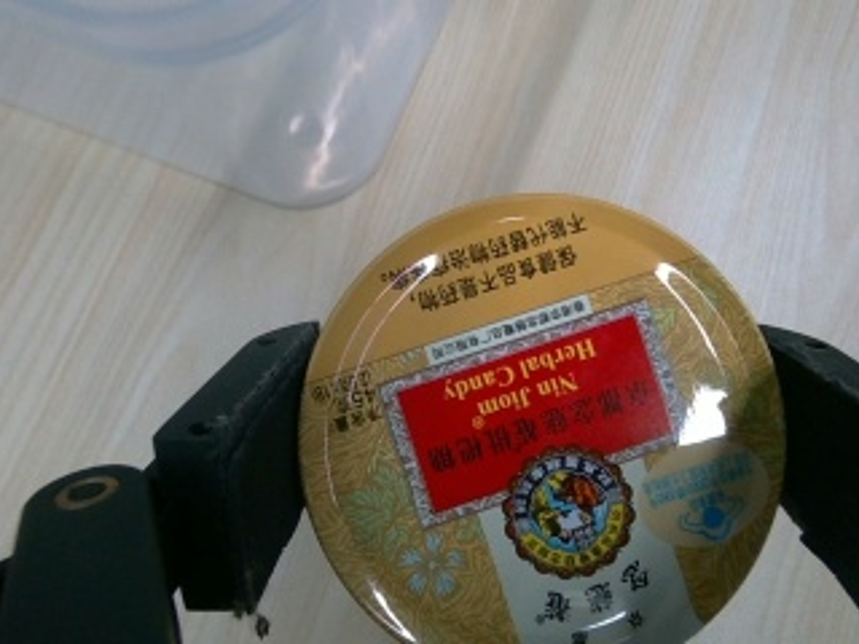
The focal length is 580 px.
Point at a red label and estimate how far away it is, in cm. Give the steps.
Location: (570, 393)
Edge pixels: (416, 452), (653, 373)
Size in pixels = √((653 − 416)² + (452 − 373)²) = 250 px
True size ≈ 3.4 cm
Distance from the camera = focal length × true size ÷ size in pixels = 580 × 3.4 ÷ 250 = 7.9 cm
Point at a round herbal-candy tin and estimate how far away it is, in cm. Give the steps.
Location: (540, 422)
Edge pixels: (301, 419), (782, 419)
Size in pixels = 782 − 301 = 481 px
True size ≈ 6.6 cm
Distance from the camera = focal length × true size ÷ size in pixels = 580 × 6.6 ÷ 481 = 8.0 cm
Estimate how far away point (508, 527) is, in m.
0.077
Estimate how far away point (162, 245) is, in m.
0.189
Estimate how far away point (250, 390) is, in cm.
7.4
